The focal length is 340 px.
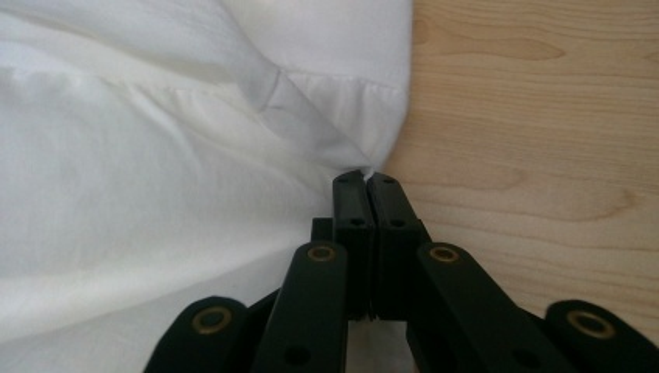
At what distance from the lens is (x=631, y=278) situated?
99 mm

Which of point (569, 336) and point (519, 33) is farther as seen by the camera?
point (519, 33)

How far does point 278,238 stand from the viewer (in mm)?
94

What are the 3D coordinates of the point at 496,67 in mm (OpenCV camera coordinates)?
(66, -47, 133)

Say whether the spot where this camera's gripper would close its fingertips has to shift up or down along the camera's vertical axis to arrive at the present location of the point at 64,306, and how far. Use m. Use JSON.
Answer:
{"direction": "down", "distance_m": 0.027}

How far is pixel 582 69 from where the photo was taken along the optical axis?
0.129 metres

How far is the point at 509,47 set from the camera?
0.136 meters

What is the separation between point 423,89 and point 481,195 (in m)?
0.046

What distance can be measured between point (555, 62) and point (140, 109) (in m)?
0.157

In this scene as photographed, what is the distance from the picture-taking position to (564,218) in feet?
0.354

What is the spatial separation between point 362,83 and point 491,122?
1.97 inches

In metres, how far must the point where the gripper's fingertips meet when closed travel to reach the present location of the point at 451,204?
0.032

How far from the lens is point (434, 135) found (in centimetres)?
12.3

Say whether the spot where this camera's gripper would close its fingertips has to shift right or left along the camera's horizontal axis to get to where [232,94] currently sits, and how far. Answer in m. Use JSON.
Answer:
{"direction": "left", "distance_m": 0.043}

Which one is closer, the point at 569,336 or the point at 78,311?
the point at 569,336

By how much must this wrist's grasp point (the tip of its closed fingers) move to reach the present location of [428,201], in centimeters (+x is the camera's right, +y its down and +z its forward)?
(2.5, -0.1, 0.2)

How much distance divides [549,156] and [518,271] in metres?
0.043

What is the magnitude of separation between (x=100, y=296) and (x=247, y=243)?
0.143 ft

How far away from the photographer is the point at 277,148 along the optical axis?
0.104 meters

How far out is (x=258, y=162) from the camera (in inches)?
3.99

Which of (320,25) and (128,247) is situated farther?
(320,25)

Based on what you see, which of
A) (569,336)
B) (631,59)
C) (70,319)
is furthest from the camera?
(631,59)

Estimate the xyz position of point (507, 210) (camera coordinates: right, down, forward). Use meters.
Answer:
(0.059, 0.008, 0.111)

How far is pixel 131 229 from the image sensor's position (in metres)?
0.099

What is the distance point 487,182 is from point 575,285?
3.9cm

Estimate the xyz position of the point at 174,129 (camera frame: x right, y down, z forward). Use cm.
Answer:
(-5.1, -1.9, 11.1)

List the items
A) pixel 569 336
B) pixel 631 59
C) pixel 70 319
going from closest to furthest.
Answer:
1. pixel 569 336
2. pixel 70 319
3. pixel 631 59
